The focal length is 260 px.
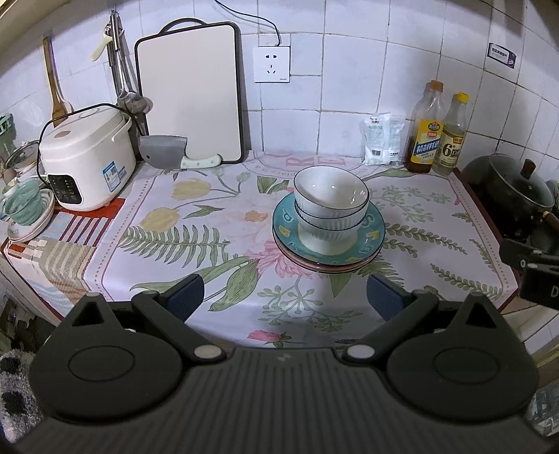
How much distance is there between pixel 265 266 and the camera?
1.462ft

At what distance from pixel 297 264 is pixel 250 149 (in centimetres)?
42.1

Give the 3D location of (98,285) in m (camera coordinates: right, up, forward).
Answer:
(-0.363, -0.136, 0.412)

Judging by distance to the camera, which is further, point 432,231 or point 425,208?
point 425,208

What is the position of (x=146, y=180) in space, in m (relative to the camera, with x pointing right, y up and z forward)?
(-0.360, 0.095, 0.624)

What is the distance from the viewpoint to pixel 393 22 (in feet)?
1.454

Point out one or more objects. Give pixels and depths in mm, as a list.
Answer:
- cutting board (190, 94): 573 mm
- rice cooker (86, 157): 450 mm
- teal plate (370, 231): 462 mm
- cleaver (168, 154): 654 mm

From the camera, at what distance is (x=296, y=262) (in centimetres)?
41.4

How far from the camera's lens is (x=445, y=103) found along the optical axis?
566 millimetres

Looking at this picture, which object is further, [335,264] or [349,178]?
[349,178]

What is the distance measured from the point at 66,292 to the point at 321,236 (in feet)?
2.041

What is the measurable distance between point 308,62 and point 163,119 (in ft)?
1.308

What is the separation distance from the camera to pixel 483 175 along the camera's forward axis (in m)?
0.588

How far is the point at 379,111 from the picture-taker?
0.615m

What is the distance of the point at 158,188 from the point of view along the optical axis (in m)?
0.606

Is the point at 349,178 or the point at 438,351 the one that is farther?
the point at 349,178

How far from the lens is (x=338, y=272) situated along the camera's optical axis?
0.419 m

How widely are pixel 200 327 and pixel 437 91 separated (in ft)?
2.442
